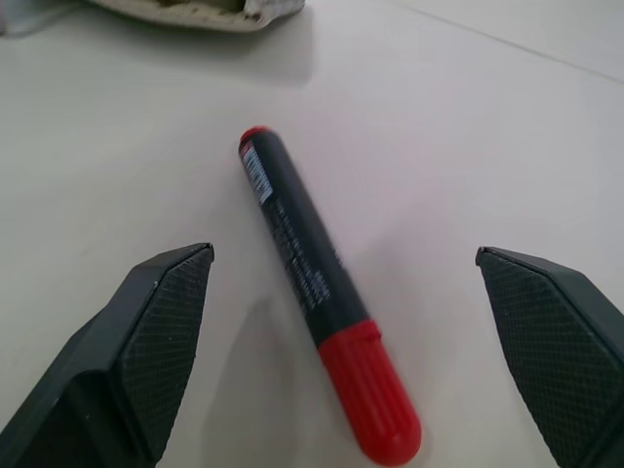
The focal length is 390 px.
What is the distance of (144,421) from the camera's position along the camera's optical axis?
62 mm

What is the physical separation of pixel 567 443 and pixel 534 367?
14mm

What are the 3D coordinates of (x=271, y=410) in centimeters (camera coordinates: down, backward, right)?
(5.2, -11.2, -1.1)

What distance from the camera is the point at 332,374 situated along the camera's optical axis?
0.371 ft

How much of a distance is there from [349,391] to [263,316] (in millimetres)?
38

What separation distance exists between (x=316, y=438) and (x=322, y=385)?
0.015m

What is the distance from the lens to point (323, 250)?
0.432 feet

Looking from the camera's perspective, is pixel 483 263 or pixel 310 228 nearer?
pixel 483 263

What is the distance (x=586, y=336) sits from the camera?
0.201ft

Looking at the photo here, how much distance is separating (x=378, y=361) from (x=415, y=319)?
25 mm

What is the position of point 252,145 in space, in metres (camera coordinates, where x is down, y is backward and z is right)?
(-0.036, -0.159, -0.023)

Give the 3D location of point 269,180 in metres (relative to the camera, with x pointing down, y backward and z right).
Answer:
(-0.020, -0.149, -0.015)

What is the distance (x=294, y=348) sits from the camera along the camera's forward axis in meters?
0.125

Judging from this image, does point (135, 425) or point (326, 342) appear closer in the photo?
point (135, 425)

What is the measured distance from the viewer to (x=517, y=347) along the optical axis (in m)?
0.082

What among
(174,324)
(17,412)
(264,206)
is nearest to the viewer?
(17,412)

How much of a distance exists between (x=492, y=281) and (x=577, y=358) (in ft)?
0.104

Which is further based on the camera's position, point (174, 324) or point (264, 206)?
point (264, 206)

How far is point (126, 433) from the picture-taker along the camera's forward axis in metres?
0.060

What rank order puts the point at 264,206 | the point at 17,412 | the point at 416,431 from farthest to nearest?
the point at 264,206, the point at 416,431, the point at 17,412

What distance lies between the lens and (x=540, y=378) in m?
0.074

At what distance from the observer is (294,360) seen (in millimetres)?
123

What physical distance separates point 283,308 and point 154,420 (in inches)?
2.78
